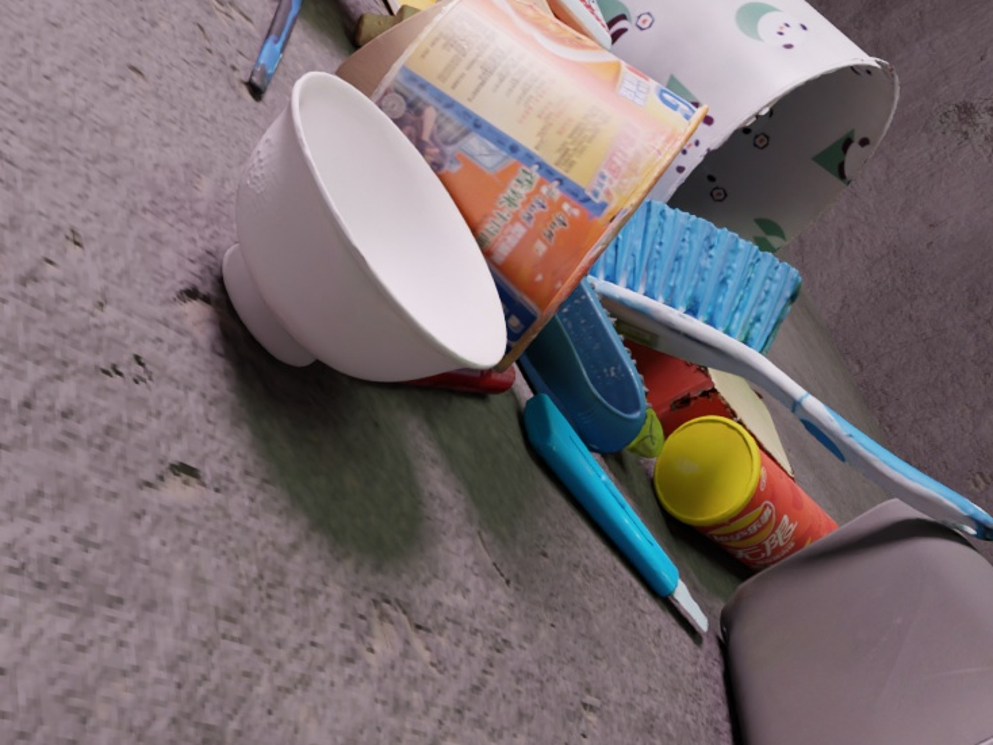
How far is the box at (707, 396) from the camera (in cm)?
91.2
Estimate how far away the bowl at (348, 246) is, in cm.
44.0
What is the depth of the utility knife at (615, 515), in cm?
67.0
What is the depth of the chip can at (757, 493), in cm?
86.6
